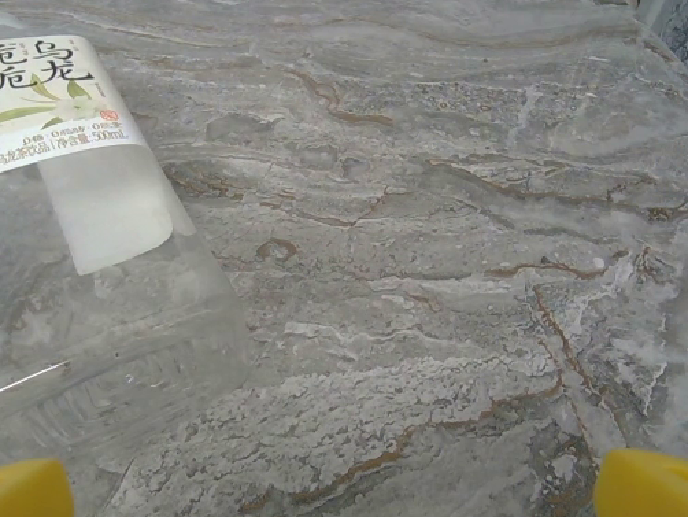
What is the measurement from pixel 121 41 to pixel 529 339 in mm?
262

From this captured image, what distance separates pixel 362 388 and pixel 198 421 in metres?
0.052

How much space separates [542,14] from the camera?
0.340 m

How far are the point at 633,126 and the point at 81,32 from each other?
0.976ft

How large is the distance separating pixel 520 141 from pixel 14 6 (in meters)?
0.299

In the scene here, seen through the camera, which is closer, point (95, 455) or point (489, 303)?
point (95, 455)

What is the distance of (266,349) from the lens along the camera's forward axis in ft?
0.577

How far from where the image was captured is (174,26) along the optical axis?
30.8cm

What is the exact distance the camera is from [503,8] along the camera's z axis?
0.341 m

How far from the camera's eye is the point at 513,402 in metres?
0.169

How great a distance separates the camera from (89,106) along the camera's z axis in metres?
0.174

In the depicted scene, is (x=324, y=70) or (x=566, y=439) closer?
(x=566, y=439)

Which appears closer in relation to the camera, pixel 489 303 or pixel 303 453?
pixel 303 453

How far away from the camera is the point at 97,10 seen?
0.315 m

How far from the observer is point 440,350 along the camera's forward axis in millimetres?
179

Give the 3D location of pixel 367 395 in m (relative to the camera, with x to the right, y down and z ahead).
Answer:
(0.007, 0.043, 0.167)

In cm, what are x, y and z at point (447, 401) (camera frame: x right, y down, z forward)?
(3.2, 4.5, 16.8)

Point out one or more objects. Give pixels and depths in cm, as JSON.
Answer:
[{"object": "white-labelled bottle", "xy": [52, 222], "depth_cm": 14.7}]
